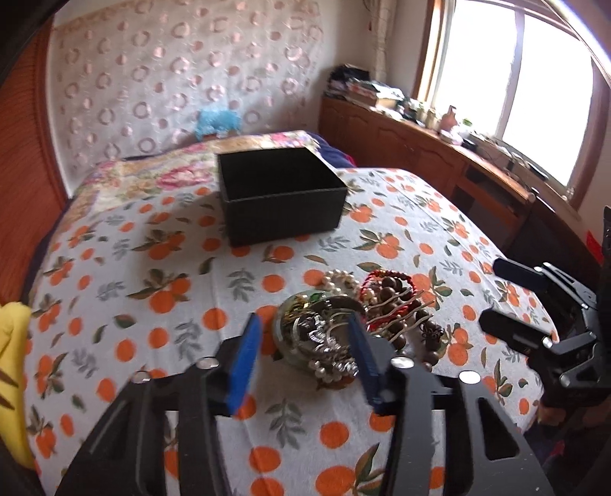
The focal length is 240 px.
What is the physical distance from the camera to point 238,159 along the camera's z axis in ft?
0.922

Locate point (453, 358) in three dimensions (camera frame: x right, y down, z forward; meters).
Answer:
(0.138, 0.092, 0.172)

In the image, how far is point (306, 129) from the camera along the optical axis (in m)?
2.006

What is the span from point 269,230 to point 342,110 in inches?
76.79

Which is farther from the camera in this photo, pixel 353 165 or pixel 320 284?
pixel 353 165

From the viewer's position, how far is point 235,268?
21.7 cm

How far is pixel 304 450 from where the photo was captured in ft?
0.383

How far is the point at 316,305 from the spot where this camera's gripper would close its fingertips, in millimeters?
56

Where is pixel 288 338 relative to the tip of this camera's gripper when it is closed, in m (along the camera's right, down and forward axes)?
(-0.012, 0.024, 0.038)

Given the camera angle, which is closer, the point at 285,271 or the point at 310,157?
the point at 285,271

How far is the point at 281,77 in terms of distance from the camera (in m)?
1.544

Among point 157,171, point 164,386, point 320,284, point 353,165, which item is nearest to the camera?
point 164,386

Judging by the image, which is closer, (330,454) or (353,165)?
(330,454)

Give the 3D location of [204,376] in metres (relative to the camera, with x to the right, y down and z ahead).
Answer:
(-0.033, 0.038, 0.065)

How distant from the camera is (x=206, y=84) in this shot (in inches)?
53.61

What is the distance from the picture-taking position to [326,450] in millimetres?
118

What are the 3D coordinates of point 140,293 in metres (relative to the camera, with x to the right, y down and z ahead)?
(-0.155, 0.032, 0.180)

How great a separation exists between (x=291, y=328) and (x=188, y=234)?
0.162 m

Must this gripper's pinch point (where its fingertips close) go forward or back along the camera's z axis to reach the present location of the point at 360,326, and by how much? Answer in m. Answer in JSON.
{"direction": "back", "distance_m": 0.027}

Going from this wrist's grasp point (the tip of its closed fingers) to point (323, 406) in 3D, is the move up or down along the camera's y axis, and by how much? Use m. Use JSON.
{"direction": "down", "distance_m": 0.068}

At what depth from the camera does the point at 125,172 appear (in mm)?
892

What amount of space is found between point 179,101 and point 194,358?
78.81 inches

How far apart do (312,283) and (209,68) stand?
1998 mm

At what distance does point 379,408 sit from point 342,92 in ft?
7.300

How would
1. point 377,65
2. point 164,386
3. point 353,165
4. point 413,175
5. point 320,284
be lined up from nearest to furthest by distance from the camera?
point 164,386, point 320,284, point 413,175, point 353,165, point 377,65

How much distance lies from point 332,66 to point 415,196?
210.6 cm

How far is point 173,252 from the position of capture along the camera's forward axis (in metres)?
0.220
